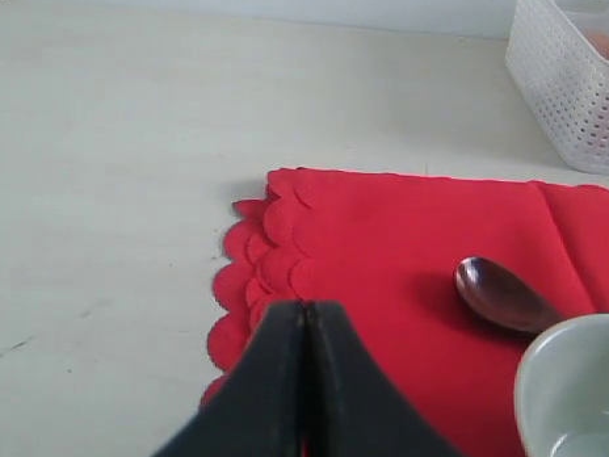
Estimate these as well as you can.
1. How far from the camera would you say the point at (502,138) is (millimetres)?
Roughly 518 millimetres.
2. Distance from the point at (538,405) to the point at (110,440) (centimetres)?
The distance is about 18.2 centimetres.
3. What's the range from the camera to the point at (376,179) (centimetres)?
Depth: 44.2 centimetres.
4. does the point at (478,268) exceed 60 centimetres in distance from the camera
No.
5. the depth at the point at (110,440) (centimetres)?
Roughly 28.7 centimetres from the viewpoint.
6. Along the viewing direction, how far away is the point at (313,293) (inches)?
14.0 inches.
